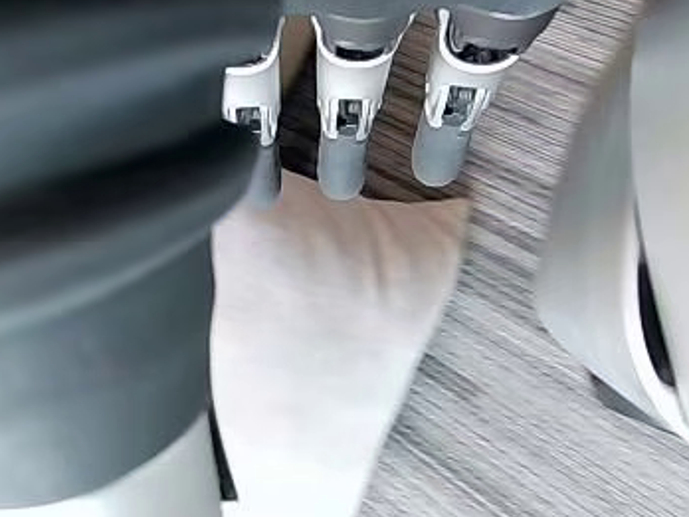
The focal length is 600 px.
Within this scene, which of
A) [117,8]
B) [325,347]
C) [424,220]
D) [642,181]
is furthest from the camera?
[424,220]

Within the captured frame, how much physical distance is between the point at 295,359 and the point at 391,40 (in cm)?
30.8

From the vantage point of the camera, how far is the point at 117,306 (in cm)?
5.9

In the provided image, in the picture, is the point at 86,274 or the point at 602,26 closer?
the point at 86,274

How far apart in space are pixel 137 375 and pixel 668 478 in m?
0.539

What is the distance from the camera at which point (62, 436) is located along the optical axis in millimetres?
59

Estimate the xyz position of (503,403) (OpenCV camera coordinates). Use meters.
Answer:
(0.139, 0.127, 0.546)

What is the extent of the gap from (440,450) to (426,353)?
89 millimetres

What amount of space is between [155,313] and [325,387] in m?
0.395

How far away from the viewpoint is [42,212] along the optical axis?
0.051m

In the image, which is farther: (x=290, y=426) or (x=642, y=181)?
(x=290, y=426)

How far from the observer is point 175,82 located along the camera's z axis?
55 mm

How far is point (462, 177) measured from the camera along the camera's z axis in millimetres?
556

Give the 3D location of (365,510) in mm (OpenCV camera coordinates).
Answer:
(19, 246, 601)

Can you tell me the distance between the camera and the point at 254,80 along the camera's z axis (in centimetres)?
13.0

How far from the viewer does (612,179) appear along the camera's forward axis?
11.0cm

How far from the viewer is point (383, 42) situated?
0.456 feet

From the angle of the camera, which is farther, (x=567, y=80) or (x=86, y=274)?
(x=567, y=80)

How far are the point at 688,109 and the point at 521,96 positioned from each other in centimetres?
47.2

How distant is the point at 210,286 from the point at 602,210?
0.078 m

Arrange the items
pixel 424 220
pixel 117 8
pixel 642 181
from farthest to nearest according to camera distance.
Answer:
1. pixel 424 220
2. pixel 642 181
3. pixel 117 8

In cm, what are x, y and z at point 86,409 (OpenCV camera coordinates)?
(-2.6, 1.5, 5.9)

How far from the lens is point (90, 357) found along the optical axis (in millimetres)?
58
